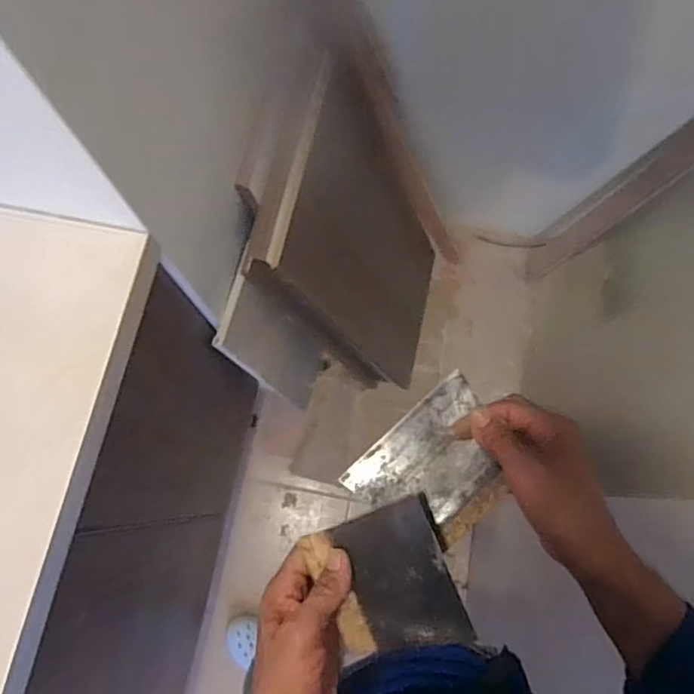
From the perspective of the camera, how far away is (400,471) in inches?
17.87

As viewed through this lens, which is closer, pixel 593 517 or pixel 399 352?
pixel 593 517

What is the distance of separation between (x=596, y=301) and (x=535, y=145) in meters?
0.431

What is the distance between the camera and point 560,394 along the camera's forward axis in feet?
4.975

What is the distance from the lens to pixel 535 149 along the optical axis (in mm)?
1422

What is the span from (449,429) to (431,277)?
3.717 feet

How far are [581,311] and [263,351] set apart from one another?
2.842ft

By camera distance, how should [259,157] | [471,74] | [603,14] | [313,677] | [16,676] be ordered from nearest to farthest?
[313,677], [16,676], [259,157], [603,14], [471,74]

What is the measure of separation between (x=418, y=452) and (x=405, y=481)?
0.084ft

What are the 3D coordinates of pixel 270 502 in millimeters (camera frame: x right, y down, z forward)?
(-196, 399, 1414)

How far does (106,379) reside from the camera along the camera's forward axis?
554 millimetres

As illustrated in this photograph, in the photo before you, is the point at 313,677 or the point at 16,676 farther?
the point at 16,676

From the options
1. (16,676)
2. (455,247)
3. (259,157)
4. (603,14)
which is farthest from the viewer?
(455,247)

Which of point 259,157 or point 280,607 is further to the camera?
point 259,157

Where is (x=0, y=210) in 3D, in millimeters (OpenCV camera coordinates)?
(-386, -152, 614)

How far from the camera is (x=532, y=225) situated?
1500mm

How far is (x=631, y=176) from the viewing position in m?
1.280

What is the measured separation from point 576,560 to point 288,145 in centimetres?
75.5

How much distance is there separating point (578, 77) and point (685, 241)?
0.453 m

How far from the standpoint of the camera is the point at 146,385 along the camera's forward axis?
2.425ft

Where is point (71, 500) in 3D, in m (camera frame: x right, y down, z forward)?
(-0.262, 0.146, 0.524)

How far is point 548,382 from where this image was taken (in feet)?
5.029

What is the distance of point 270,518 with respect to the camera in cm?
140.6
